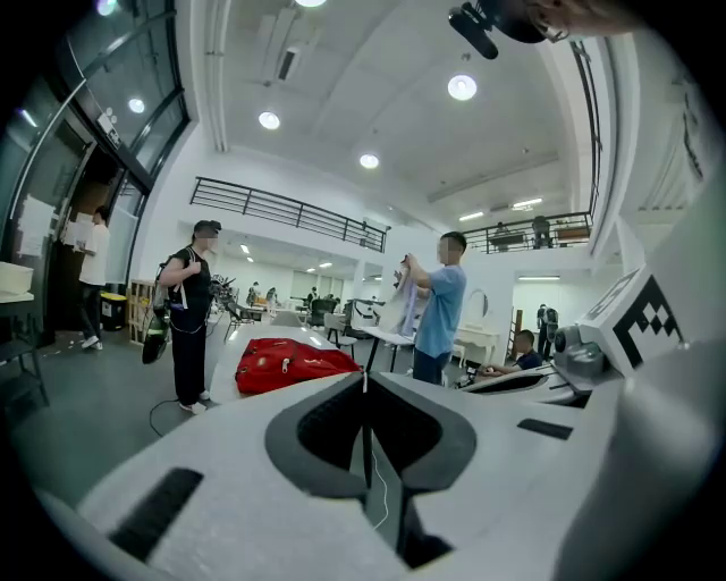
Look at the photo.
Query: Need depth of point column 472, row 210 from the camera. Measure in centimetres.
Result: About 617 cm from the camera.
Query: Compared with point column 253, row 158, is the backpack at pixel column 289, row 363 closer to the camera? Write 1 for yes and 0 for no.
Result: 1
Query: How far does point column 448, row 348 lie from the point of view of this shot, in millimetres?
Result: The camera is 1212 mm from point column 448, row 348.
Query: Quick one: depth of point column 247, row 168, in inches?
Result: It's 144 in away.
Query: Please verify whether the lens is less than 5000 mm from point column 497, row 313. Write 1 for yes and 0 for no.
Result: 1
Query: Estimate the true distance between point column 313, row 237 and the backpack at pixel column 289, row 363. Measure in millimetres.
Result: Close to 4640 mm.
